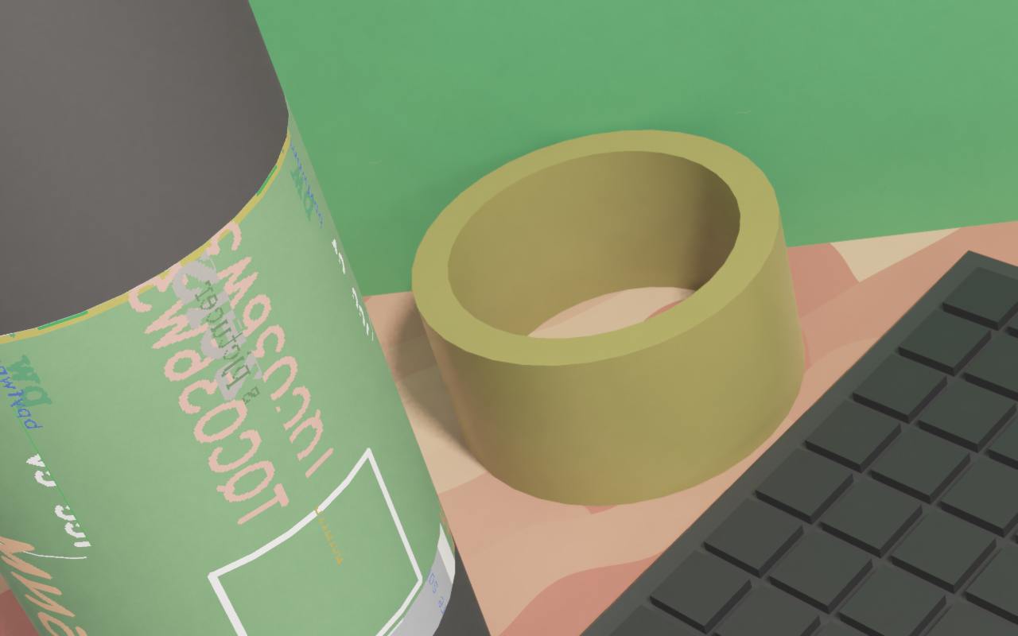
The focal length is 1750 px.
distance to the point at (393,367) minus distance to the point at (180,505): 19.3 centimetres.
depth to the point at (191,313): 29.1 centimetres.
depth of the point at (670,338): 40.8 centimetres.
distant one of the point at (97,362), the point at (987,45): The point at (987,45).
depth reading for the point at (319,583): 33.4 centimetres.
spatial distance the point at (670,338) to the point at (191,313): 14.8 centimetres.
